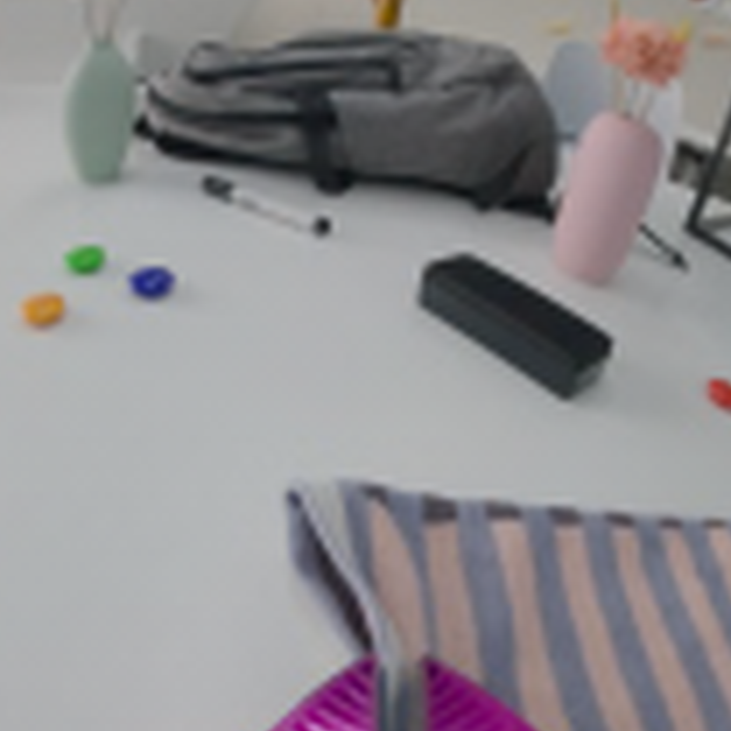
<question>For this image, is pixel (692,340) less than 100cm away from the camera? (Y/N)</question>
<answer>Y</answer>
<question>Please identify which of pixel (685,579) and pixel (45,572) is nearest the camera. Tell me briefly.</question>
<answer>Should be pixel (45,572).</answer>
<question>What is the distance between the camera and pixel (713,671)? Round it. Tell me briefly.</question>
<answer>About 20cm.</answer>
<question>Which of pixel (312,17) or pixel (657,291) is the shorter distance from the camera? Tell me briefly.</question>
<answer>Closer: pixel (657,291)</answer>
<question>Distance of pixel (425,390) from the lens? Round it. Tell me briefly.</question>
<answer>Roughly 35cm.</answer>
